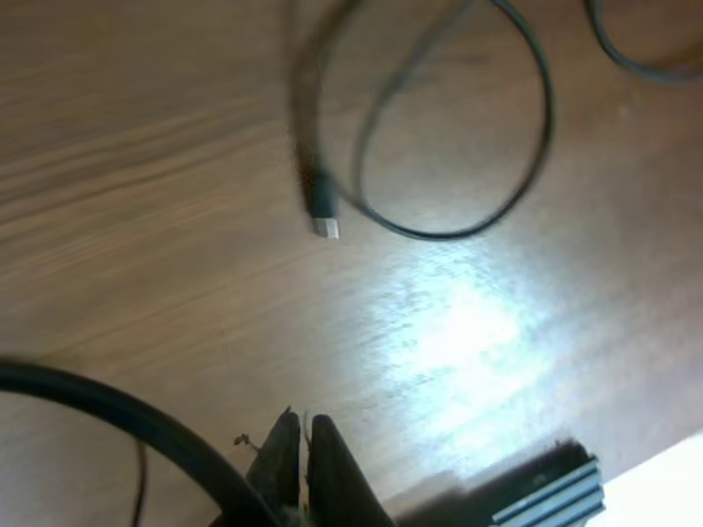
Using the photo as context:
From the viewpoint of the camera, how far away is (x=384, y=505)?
36.4 cm

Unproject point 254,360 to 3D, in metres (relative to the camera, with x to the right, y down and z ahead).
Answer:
(-0.062, 0.062, 0.298)

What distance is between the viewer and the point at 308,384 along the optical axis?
31.5cm

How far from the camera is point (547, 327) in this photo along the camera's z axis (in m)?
0.371

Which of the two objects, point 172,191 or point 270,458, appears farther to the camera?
point 172,191

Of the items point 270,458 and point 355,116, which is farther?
point 355,116

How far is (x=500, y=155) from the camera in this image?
0.320 m

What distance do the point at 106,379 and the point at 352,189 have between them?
186 mm

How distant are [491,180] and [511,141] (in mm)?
28

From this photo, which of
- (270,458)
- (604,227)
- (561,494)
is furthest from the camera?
(561,494)

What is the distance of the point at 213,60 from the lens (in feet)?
0.809

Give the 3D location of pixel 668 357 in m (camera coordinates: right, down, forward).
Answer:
(0.266, 0.080, 0.423)

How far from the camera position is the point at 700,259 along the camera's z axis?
406mm

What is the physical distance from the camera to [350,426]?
335 mm

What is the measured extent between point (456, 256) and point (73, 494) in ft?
0.944

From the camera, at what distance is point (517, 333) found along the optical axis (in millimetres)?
362

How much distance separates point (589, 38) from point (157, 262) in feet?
1.008
